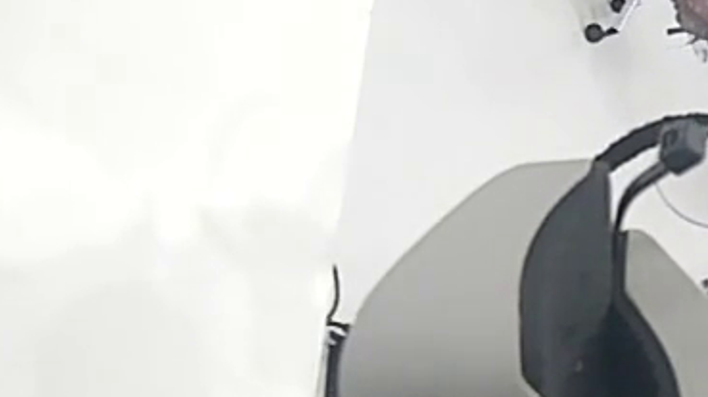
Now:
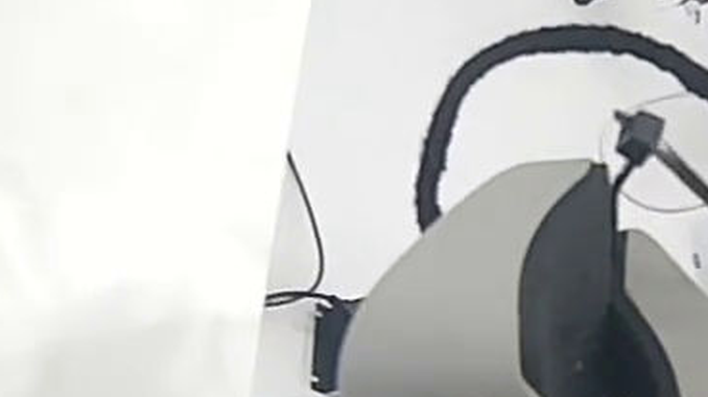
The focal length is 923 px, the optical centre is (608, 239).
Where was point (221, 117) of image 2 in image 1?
[287, 157]
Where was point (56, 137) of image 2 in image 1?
[148, 174]
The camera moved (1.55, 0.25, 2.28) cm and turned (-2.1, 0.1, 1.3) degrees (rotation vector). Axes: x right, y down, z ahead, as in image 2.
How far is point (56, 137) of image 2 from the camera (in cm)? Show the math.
Match in image 1: (148, 174)
Lens distortion: too large to triangulate
Depth by eye ~ 27.1 cm
